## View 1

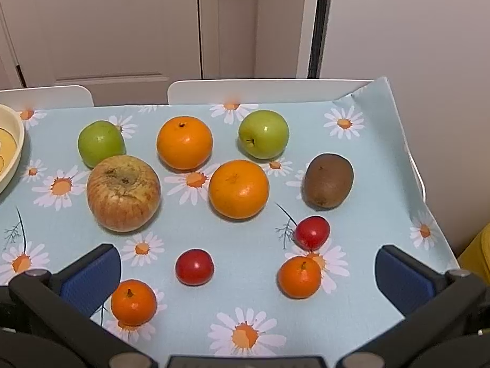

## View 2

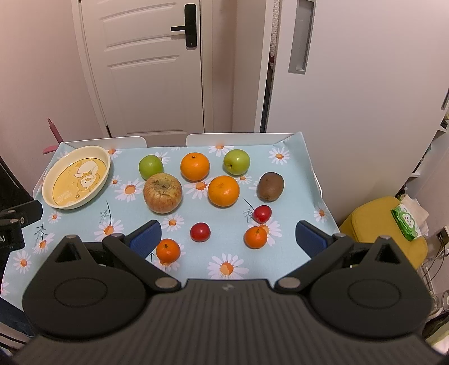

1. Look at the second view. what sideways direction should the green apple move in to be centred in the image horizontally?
right
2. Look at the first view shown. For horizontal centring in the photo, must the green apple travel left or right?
right
